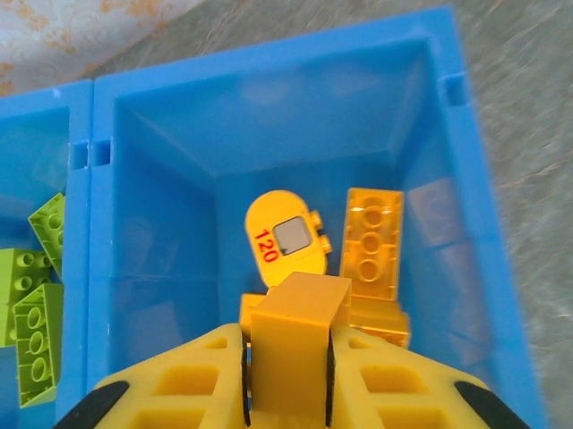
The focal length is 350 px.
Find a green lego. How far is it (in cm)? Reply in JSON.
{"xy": [38, 312], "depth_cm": 21.8}
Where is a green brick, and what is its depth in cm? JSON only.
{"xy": [24, 268], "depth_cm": 23.8}
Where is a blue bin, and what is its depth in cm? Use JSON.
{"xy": [317, 115], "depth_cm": 18.8}
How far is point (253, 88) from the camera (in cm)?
15.9
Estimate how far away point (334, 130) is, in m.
0.20
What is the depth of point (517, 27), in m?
0.24
